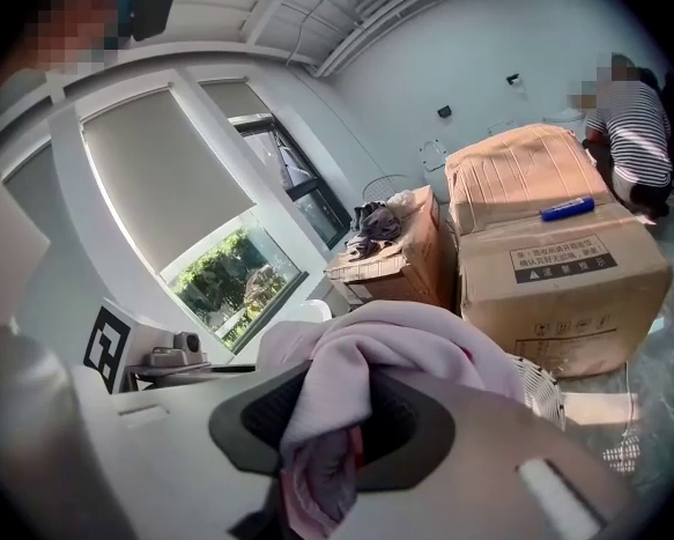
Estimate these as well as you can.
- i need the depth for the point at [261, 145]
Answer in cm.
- approximately 150 cm
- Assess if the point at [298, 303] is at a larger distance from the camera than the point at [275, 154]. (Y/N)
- N
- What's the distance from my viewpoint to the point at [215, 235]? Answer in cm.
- approximately 111 cm
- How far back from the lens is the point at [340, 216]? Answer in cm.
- approximately 191 cm
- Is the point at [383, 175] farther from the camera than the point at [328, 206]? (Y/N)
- Y
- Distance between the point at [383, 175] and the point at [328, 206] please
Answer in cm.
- approximately 98 cm
